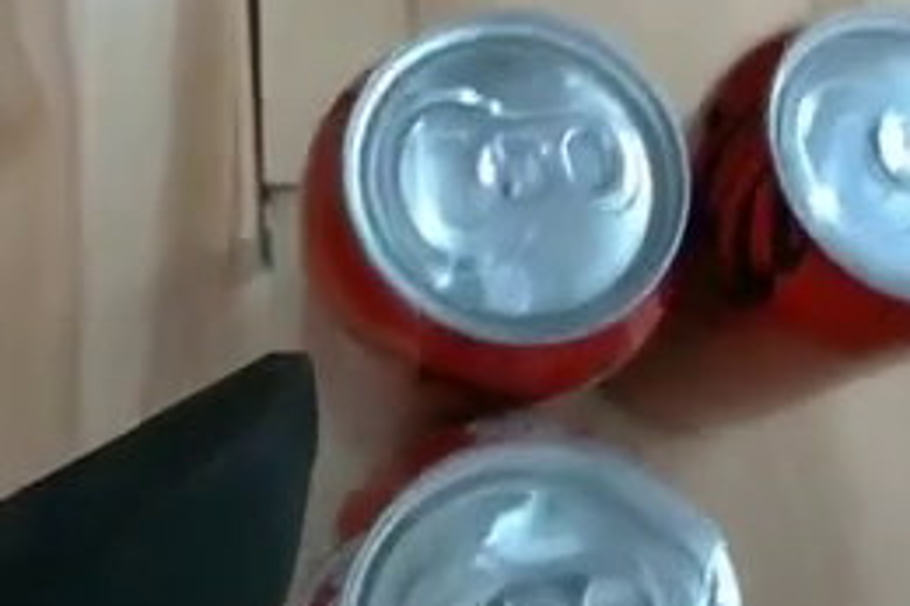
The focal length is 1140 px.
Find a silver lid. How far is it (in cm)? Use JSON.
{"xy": [512, 187], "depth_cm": 17.1}
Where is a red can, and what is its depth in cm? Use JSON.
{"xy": [873, 176], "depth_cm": 19.0}
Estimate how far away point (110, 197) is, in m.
0.326
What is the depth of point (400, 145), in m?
0.170
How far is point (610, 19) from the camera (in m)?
0.384
